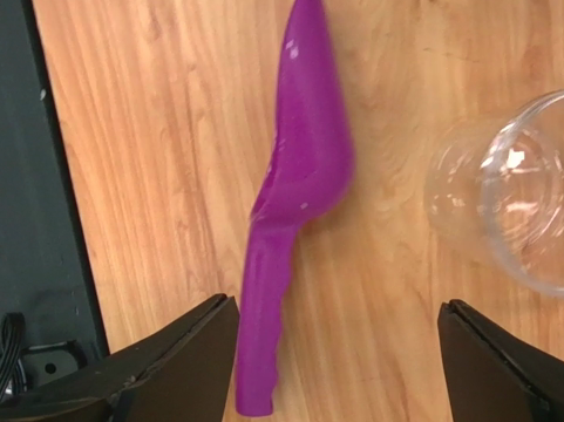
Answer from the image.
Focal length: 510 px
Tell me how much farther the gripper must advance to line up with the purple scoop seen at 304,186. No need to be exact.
9 cm.
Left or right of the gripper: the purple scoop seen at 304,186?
Left.
